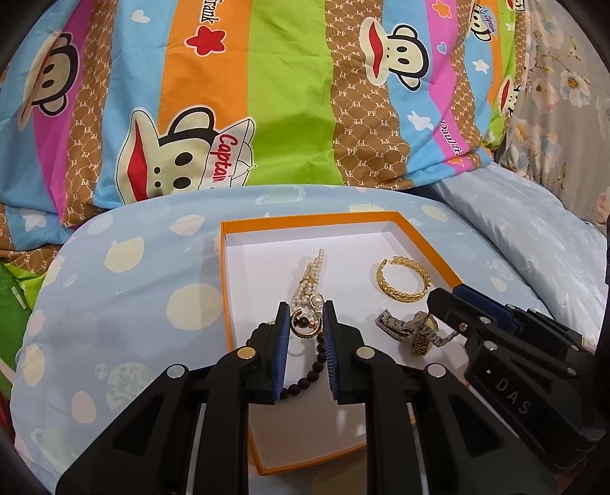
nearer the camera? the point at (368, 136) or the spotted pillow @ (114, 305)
the spotted pillow @ (114, 305)
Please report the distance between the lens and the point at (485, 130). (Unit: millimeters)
approx. 499 millimeters
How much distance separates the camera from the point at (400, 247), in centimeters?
approx. 26.2 centimeters
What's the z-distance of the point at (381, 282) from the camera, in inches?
approx. 8.4 inches
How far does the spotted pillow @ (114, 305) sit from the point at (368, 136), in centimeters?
approx. 44.1 centimeters
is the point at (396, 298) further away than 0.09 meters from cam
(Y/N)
Y
